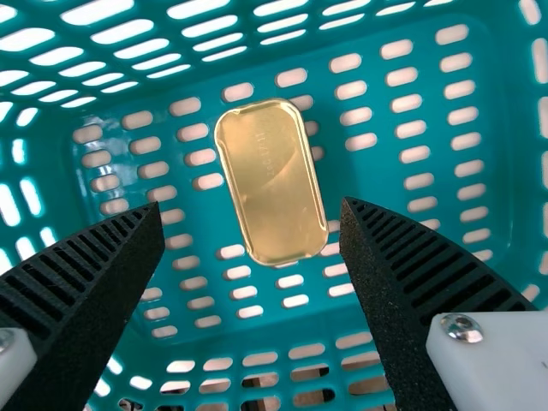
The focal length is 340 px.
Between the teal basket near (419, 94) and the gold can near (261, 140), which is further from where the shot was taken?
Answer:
The farther one is the teal basket.
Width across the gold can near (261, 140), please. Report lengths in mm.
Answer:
My estimate is 50mm.
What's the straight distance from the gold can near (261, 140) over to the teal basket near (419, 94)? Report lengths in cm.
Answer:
12.2cm or so.
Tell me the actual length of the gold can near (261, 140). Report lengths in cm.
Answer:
Best guess, 9.4cm.
